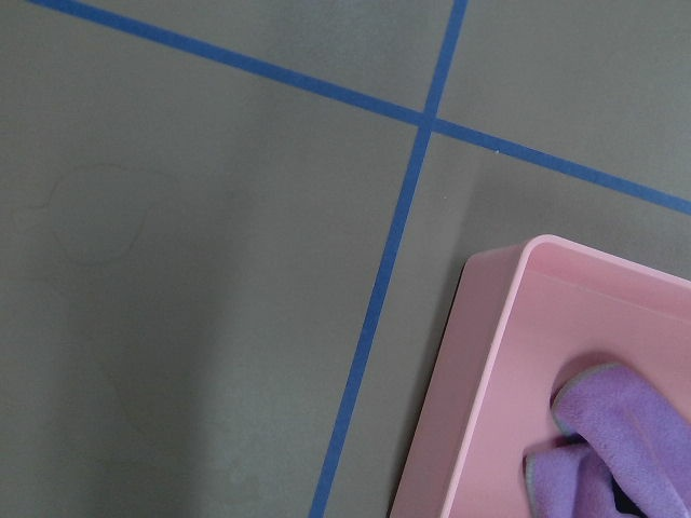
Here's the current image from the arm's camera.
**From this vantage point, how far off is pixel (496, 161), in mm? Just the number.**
371

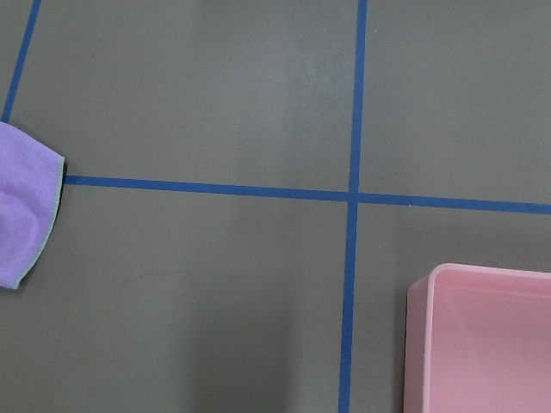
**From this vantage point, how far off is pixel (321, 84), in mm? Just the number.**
441

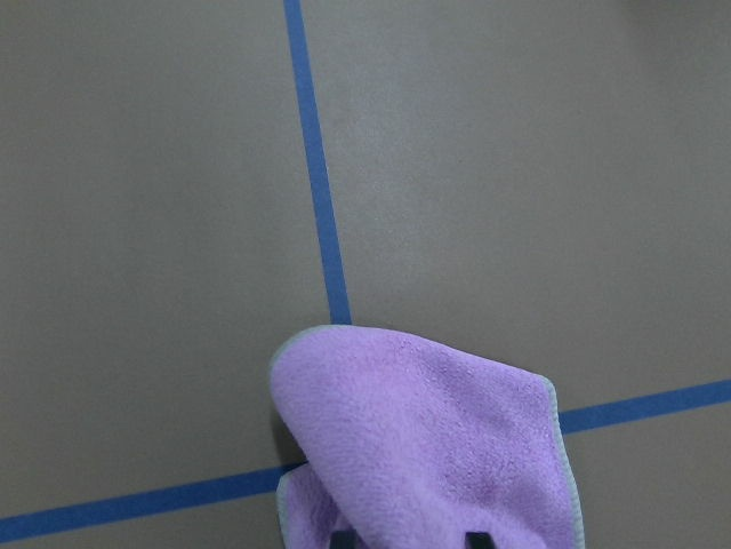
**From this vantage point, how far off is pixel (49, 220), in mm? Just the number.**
273

